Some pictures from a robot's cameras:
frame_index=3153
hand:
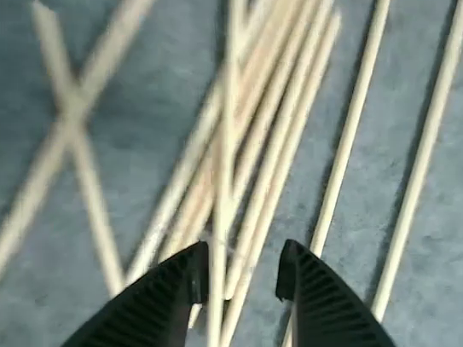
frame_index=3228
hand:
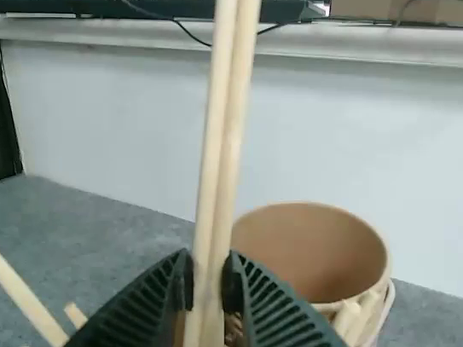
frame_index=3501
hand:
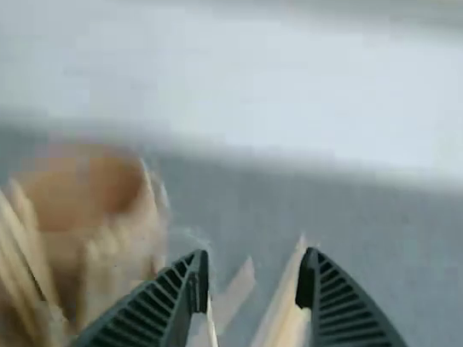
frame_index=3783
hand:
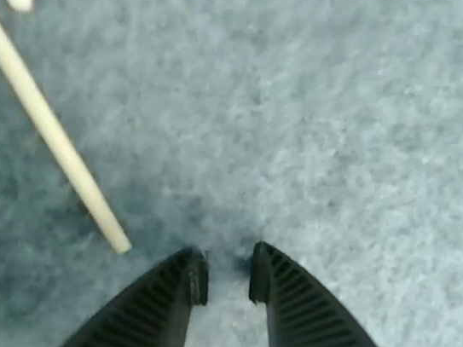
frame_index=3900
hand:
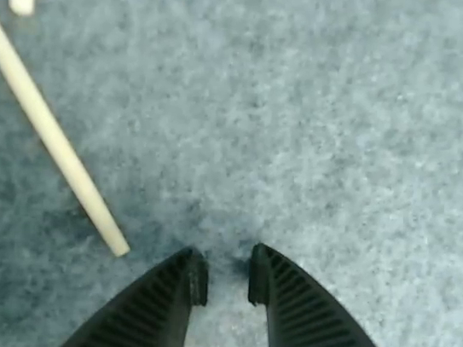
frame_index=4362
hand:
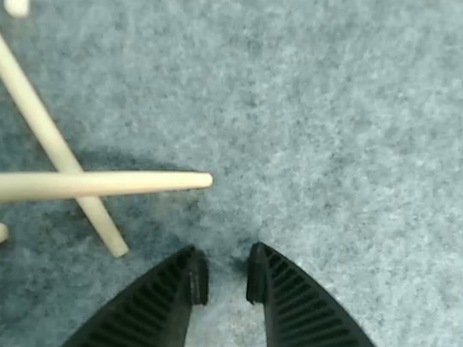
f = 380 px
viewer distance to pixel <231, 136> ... 114 mm
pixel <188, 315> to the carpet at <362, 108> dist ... 79 mm
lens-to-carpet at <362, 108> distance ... 116 mm
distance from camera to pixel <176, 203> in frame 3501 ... 455 mm
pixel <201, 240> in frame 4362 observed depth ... 116 mm
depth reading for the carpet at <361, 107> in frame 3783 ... 115 mm
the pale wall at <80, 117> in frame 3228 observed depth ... 611 mm
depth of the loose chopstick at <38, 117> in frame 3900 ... 103 mm
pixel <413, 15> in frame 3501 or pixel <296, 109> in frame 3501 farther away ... pixel <296, 109> in frame 3501
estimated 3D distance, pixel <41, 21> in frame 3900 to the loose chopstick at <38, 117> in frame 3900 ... 27 mm
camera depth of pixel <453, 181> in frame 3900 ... 120 mm
